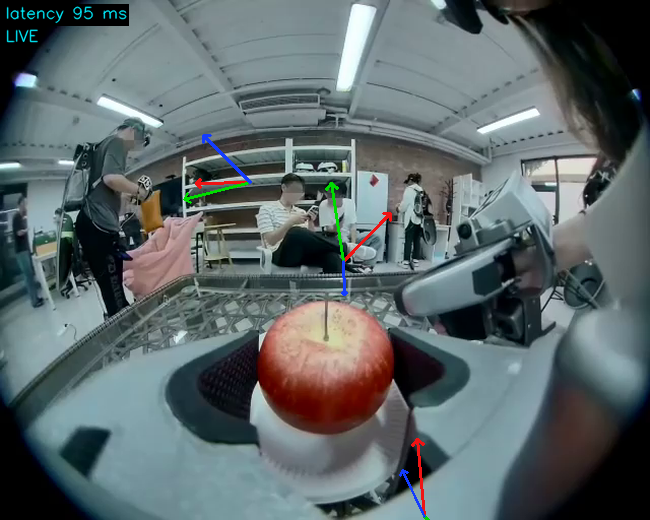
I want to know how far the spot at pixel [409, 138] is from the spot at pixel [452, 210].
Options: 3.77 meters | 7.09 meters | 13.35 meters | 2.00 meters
2.00 meters
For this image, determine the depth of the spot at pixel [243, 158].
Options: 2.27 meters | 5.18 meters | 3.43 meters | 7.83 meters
2.27 meters
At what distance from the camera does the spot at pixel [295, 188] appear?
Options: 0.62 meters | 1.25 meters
1.25 meters
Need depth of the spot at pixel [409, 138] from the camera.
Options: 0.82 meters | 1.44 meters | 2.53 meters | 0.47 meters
2.53 meters
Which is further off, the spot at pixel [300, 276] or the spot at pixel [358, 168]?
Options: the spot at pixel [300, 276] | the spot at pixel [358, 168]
the spot at pixel [358, 168]
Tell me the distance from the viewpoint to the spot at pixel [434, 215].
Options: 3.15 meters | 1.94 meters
3.15 meters
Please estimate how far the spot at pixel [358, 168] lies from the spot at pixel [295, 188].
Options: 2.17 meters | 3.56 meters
2.17 meters
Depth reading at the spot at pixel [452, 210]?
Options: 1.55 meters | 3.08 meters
3.08 meters
